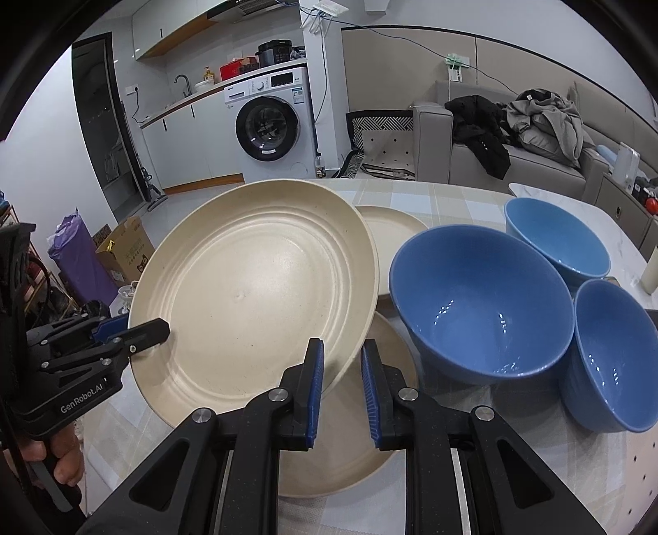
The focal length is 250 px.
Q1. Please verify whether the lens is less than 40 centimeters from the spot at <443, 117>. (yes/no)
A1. no

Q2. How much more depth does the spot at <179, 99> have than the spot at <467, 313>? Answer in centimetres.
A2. around 159.8 centimeters

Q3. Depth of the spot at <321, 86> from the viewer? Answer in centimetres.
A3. around 129.7 centimeters

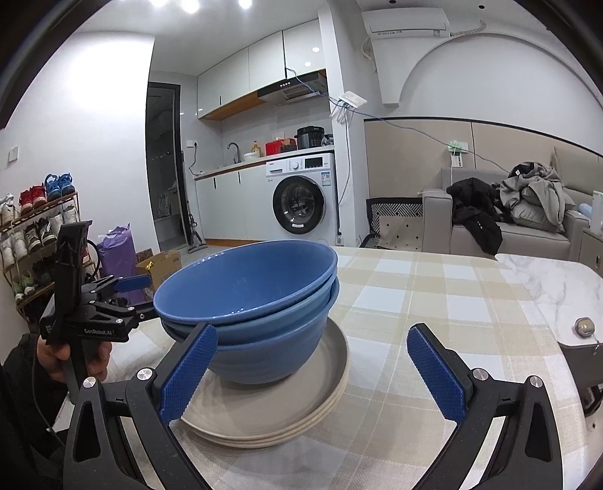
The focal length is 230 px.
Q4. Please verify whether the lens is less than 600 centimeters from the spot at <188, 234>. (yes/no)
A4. yes

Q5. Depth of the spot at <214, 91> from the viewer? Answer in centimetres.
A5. around 227.4 centimeters

